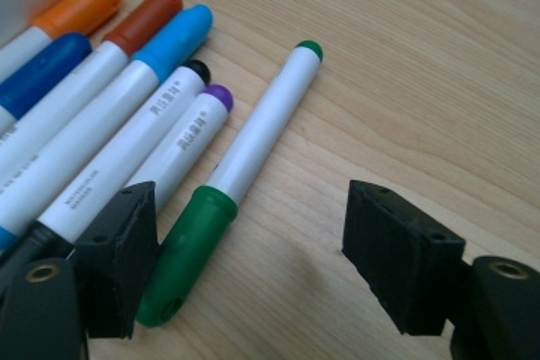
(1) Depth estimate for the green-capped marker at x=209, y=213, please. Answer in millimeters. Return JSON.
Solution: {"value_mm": 108}
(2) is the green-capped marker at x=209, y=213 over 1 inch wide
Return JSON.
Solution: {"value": false}
